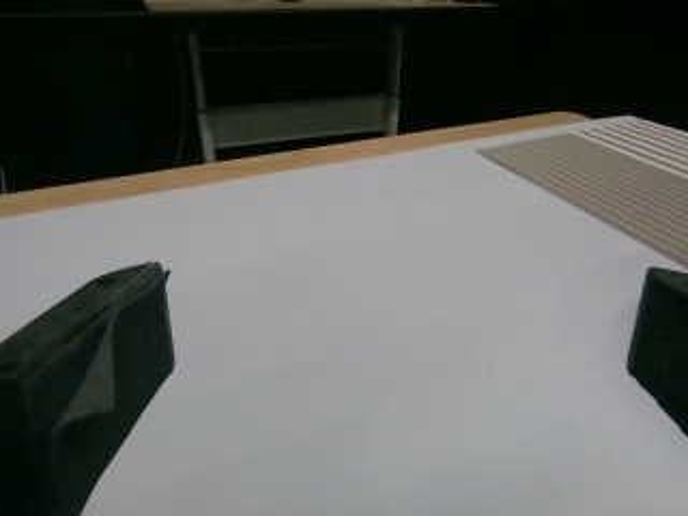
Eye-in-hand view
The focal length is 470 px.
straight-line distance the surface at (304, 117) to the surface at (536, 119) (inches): 48
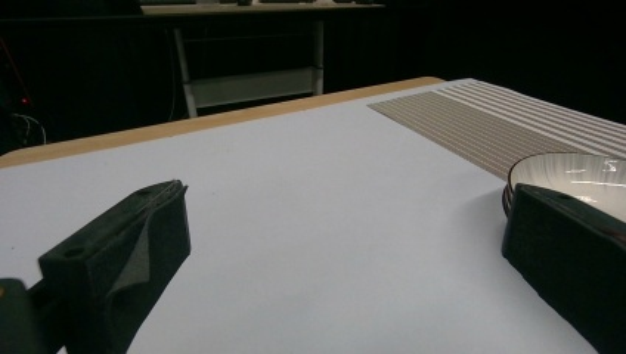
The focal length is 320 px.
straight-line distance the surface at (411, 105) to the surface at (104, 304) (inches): 21
